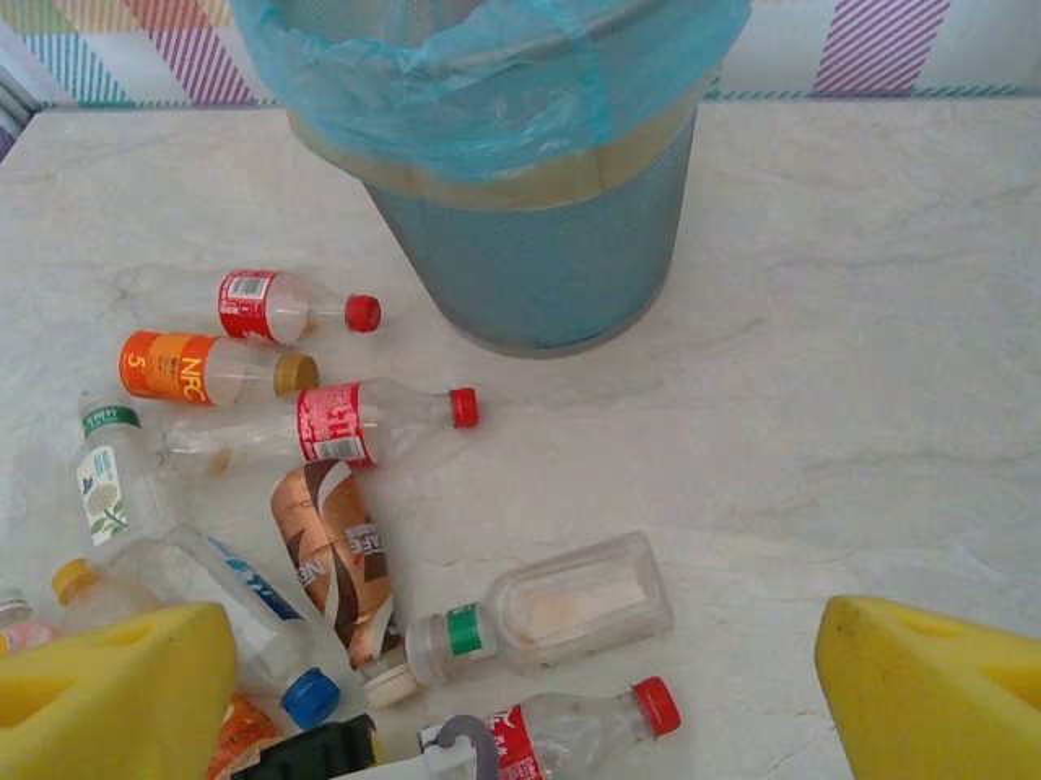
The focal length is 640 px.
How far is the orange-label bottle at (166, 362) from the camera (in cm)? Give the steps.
Physical span ≈ 5.2 cm
Endpoints: (164, 398), (169, 333)
Span in pixels = √((169 − 164)² + (398 − 333)²) = 65 px
Distance from the camera = focal length × physical span ÷ span in pixels = 640 × 5.2 ÷ 65 = 51.2 cm
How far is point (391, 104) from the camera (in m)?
0.268
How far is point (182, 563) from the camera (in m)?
0.426
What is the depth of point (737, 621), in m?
0.406
